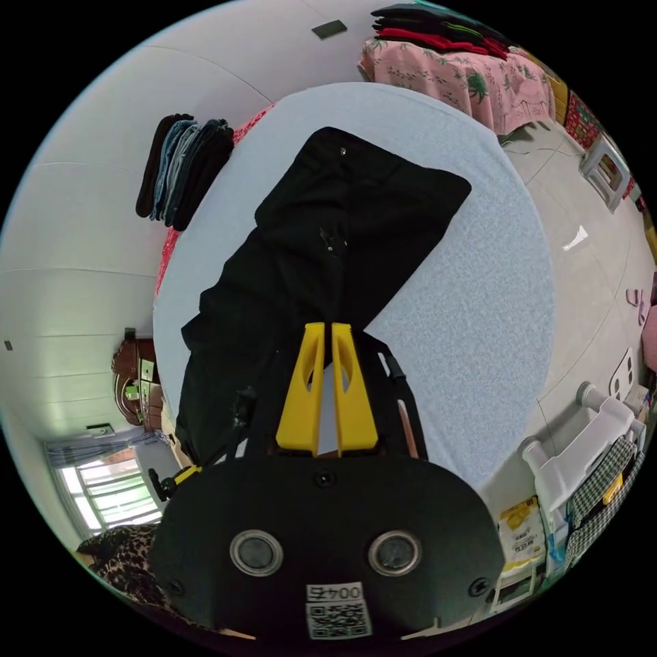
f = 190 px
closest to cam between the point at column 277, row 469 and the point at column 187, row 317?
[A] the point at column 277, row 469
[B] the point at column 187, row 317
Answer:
[A] the point at column 277, row 469
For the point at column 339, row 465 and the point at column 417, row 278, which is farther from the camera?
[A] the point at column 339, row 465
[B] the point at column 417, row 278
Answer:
[B] the point at column 417, row 278
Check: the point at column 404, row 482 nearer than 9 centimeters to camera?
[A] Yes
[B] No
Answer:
[A] Yes
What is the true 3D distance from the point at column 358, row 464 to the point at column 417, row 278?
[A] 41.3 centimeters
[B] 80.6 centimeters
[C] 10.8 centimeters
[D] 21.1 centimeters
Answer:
[D] 21.1 centimeters
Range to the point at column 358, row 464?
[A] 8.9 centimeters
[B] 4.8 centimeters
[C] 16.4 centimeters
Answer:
[B] 4.8 centimeters
